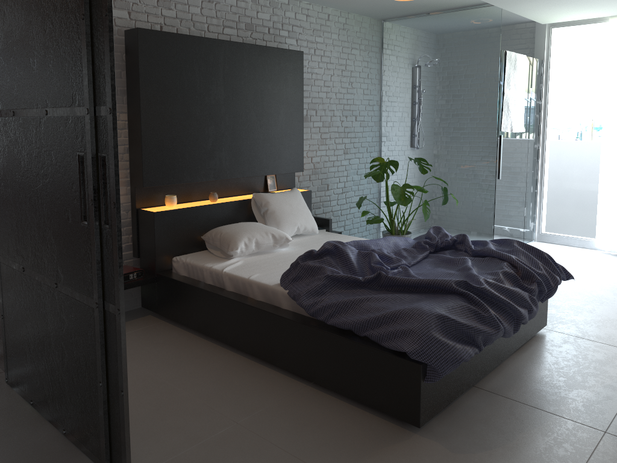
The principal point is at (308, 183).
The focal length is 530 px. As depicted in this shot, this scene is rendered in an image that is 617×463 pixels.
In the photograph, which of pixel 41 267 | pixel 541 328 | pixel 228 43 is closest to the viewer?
pixel 41 267

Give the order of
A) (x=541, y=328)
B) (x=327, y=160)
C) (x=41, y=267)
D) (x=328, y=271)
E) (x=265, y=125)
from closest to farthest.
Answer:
(x=41, y=267)
(x=328, y=271)
(x=541, y=328)
(x=265, y=125)
(x=327, y=160)

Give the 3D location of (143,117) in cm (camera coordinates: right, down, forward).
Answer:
(-116, -46, 374)

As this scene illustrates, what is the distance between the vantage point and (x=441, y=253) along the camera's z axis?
3.54 m

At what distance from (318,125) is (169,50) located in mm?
1943

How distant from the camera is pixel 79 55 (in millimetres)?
1972

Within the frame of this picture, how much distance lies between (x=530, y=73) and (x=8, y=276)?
529cm

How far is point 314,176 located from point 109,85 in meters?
3.63

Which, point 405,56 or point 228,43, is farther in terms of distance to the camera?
point 405,56

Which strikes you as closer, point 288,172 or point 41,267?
point 41,267

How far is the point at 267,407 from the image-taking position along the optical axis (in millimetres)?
2632

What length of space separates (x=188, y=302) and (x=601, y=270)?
3.87 metres

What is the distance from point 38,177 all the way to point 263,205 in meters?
2.16

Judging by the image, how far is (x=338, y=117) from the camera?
5635mm

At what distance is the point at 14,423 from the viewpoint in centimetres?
249

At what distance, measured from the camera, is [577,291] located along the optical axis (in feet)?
14.5

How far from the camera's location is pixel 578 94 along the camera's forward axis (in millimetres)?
5908

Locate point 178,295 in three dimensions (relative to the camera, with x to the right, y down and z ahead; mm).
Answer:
(-886, 754, 3614)

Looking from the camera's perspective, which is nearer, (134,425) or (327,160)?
(134,425)

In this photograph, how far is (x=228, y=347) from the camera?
10.9 ft

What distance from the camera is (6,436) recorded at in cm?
239

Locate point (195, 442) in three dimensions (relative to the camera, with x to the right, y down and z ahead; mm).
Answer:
(-497, 1135, 2340)

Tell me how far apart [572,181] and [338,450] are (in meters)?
4.86
